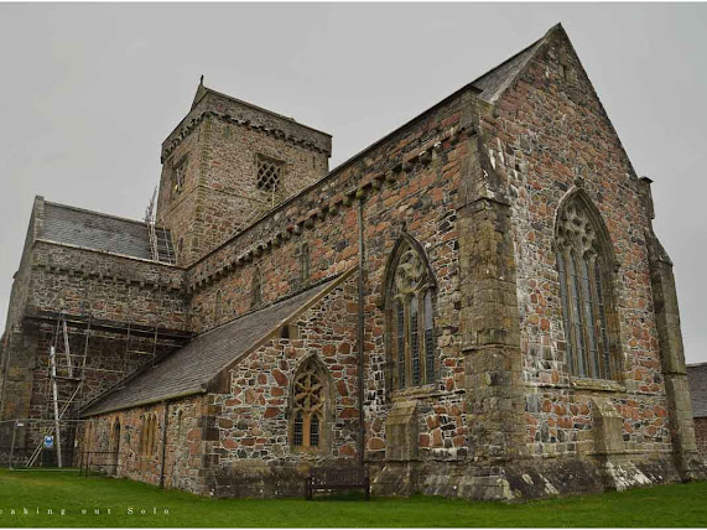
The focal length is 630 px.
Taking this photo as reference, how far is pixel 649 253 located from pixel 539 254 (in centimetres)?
560

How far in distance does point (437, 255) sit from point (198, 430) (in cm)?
659

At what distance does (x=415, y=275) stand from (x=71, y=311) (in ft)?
56.5

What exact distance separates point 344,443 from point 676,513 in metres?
7.38

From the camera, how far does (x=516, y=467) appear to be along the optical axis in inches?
479

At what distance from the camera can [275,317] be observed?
17.5m

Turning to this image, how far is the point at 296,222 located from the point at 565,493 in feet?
37.5

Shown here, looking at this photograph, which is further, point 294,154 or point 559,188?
point 294,154

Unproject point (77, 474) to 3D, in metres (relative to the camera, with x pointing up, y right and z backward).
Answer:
(-6.63, -8.72, -19.88)

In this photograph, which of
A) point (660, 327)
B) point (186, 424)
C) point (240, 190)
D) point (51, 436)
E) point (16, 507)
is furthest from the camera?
point (240, 190)

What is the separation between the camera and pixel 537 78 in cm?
1667

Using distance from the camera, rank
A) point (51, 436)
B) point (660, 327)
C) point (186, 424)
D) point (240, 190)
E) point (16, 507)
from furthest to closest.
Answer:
point (240, 190) > point (51, 436) > point (660, 327) > point (186, 424) > point (16, 507)

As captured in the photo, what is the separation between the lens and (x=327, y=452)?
1499 centimetres

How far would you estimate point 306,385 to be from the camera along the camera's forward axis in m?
15.3

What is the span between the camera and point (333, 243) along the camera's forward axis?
18.5 meters

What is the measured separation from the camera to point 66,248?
1058 inches

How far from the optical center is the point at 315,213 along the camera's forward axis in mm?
19251

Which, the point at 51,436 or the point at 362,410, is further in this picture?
the point at 51,436

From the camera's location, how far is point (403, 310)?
51.1 feet

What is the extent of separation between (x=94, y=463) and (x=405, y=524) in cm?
1544

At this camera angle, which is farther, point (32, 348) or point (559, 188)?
point (32, 348)

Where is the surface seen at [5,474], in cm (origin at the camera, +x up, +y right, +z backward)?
(-635, -1053, -1906)

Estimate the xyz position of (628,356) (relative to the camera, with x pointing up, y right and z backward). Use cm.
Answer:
(-233, 705, -1613)
